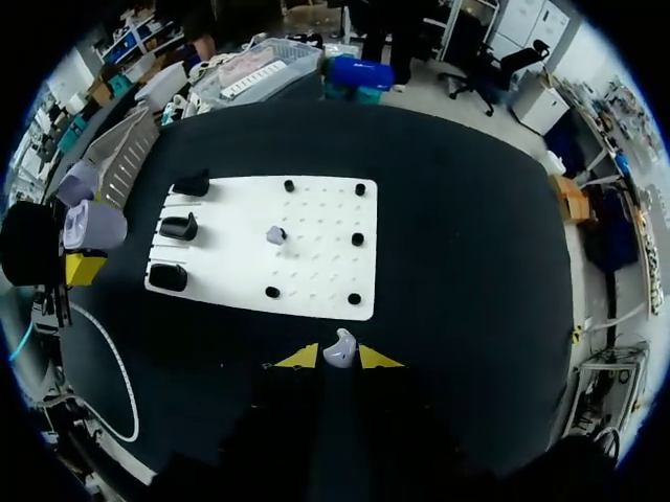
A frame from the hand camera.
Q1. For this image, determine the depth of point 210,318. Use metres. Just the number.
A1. 0.213

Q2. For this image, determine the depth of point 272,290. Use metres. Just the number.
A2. 0.207

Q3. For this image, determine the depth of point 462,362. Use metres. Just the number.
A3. 0.204

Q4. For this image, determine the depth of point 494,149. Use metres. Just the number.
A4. 0.282

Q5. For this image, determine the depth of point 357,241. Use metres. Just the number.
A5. 0.220

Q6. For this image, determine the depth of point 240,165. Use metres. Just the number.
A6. 0.262

